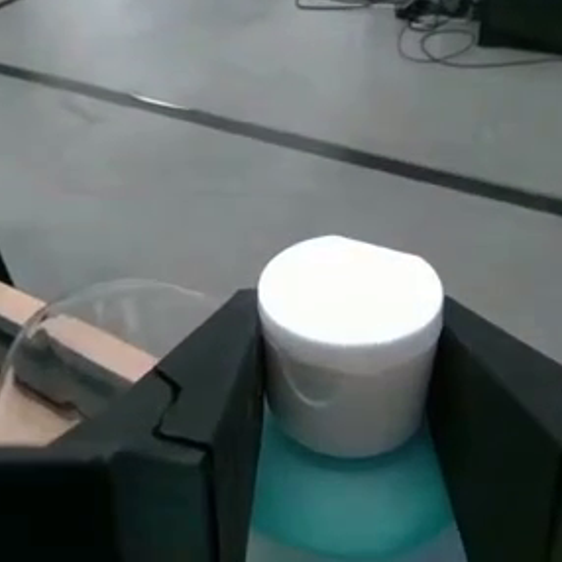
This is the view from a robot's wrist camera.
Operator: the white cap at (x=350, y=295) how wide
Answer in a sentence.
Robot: The white cap at (x=350, y=295) has a width of 27 mm.
